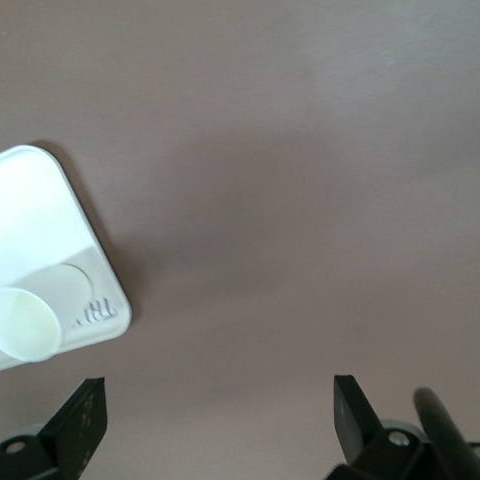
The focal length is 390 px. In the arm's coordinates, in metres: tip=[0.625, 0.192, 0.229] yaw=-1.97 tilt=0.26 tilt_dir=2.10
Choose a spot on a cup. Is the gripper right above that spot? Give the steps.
Cup: at (24, 315)
Where the gripper would land: (267, 228)
Error right in the image ≈ -0.217 m
Error up in the image ≈ -0.065 m
Image right, in the arm's axes = (cos(yaw), sin(yaw)) = (cos(-1.97), sin(-1.97)) = (-0.389, -0.921)
Image up, in the arm's axes = (-sin(yaw), cos(yaw)) = (0.921, -0.389)
Move = error right × image right + error up × image up = -0.217 × (-0.389, -0.921) + (-0.065) × (0.921, -0.389) = (0.025, 0.225) m
New position = tip + move = (0.625, 0.192) + (0.025, 0.225) = (0.650, 0.417) m
Distance to move = √(0.025² + 0.225²) = 0.226 m
Lined up (within 0.02 m)? 0.226 ≥ 0.02, so no
